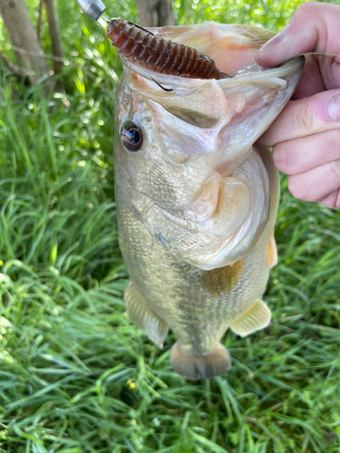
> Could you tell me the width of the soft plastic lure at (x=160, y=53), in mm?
16 mm
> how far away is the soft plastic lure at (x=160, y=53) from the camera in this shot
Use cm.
22.5 cm
